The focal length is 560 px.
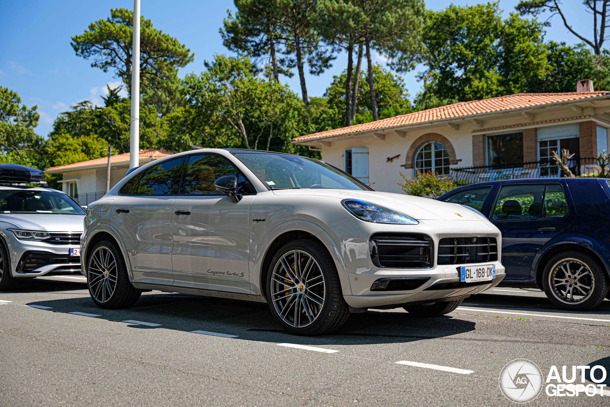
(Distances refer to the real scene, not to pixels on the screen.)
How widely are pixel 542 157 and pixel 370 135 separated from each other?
7.40 meters

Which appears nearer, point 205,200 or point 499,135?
point 205,200

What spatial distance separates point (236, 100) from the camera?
3406 cm

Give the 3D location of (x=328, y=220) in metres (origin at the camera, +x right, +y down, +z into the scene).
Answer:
(0.19, 0.13, 4.56)

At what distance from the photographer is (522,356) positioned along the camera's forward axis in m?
4.08

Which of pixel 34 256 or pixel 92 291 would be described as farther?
pixel 34 256

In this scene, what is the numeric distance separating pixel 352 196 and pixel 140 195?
2.86 m

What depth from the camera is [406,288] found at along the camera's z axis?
4379 mm

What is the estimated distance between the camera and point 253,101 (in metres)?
34.4

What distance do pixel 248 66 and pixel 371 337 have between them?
31932mm

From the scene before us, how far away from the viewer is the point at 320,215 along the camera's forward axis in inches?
182

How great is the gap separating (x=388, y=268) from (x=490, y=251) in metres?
1.24

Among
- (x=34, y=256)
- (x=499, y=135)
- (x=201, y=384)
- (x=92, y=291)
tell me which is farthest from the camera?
(x=499, y=135)

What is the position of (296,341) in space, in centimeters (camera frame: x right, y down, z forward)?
(-7, 113, 462)

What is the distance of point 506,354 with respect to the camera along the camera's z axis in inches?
163

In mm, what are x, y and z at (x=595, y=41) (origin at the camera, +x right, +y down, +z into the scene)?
(21935, -12249, 42531)

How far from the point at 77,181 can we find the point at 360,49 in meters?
25.2

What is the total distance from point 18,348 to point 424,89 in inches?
1897

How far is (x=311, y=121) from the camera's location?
41125mm

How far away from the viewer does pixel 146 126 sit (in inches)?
2249

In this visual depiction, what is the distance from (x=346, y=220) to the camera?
447 centimetres

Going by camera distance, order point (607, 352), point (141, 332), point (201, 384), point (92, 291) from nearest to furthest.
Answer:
point (201, 384) < point (607, 352) < point (141, 332) < point (92, 291)

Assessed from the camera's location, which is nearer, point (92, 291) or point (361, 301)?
point (361, 301)
